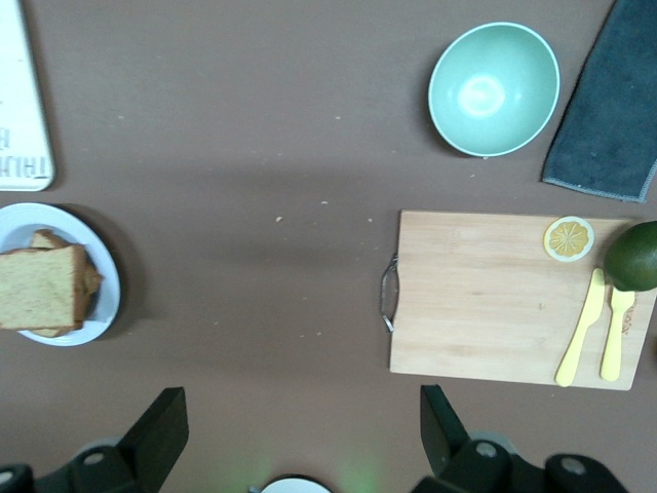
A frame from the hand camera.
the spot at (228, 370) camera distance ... 61.7 cm
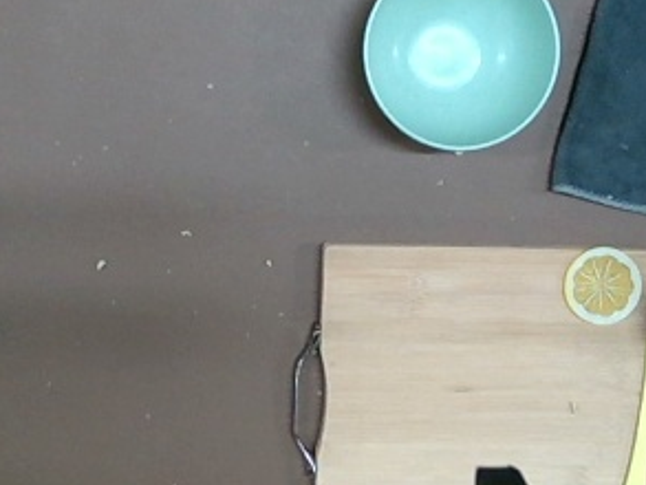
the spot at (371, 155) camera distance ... 62.6 cm
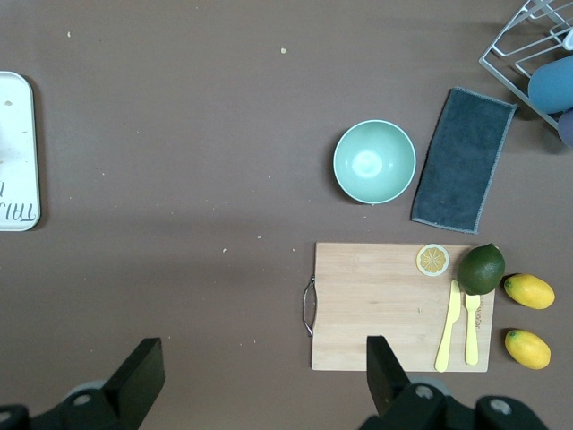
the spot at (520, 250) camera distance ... 62.8 cm
